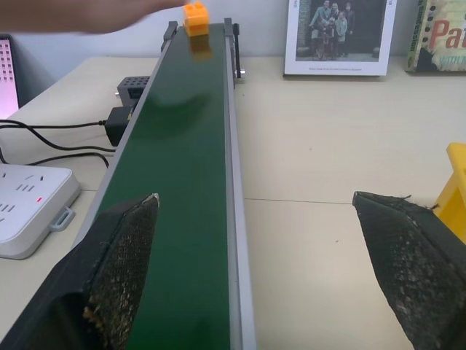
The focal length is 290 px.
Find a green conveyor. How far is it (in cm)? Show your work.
Position in the image: (179, 182)
Edges: (96, 195), (241, 184)
Span in pixels = sqrt((241 - 96)^2 + (195 - 184)^2) = 145 px
Physical span: about 9.7 cm
Distance from the camera = focal length * physical span / span in pixels = 290 * 9.7 / 145 = 19.4 cm
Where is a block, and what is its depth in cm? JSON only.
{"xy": [195, 17], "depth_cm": 46.4}
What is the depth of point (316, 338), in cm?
17.6
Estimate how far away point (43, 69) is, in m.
0.645
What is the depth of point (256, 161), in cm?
31.8
